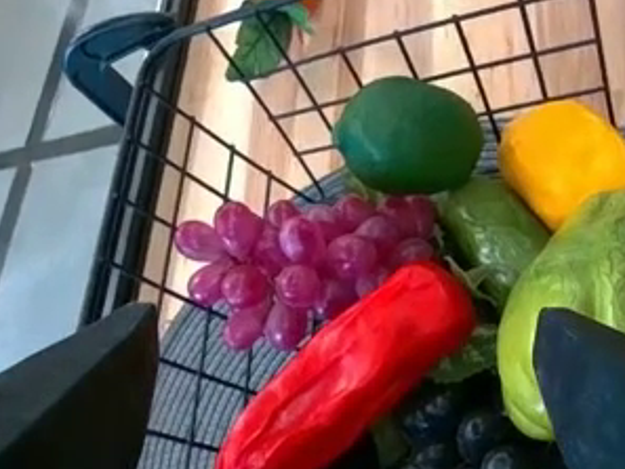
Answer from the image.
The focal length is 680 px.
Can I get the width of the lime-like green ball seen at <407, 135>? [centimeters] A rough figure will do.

The breadth of the lime-like green ball seen at <407, 135> is about 6 cm.

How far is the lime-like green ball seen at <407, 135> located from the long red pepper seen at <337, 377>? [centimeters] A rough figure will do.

As the crow flies, the lime-like green ball seen at <407, 135> to the long red pepper seen at <337, 377> is 10 cm.

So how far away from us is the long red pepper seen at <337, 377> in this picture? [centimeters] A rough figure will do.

The long red pepper seen at <337, 377> is at a depth of 24 cm.

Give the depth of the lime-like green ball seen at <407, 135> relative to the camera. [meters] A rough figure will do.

The camera sees the lime-like green ball seen at <407, 135> at a depth of 0.27 m.

